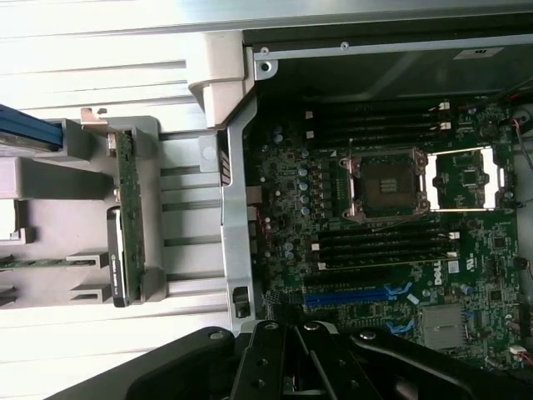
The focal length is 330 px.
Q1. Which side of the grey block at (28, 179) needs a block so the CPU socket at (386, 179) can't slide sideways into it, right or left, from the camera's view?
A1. right

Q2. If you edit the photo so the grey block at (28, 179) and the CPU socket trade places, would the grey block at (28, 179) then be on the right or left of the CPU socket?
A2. right

